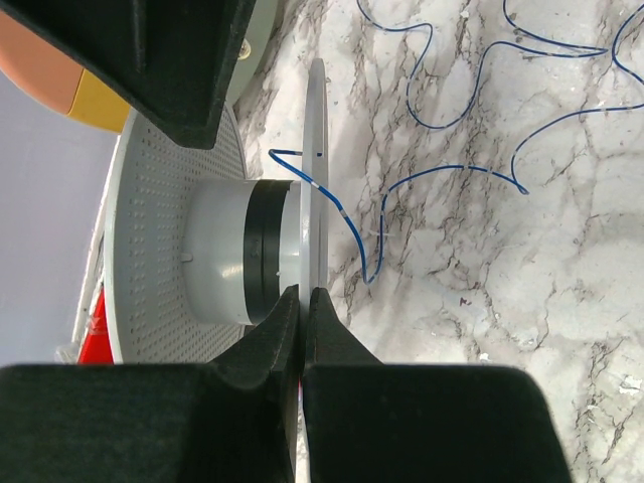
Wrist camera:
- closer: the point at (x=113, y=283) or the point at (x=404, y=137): The point at (x=113, y=283)
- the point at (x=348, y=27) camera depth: 37.3 centimeters
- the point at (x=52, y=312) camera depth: 62.9 centimeters
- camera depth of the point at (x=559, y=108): 28.6 centimeters
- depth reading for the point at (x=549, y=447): 3.0 centimeters
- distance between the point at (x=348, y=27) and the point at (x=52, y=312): 61.5 centimeters
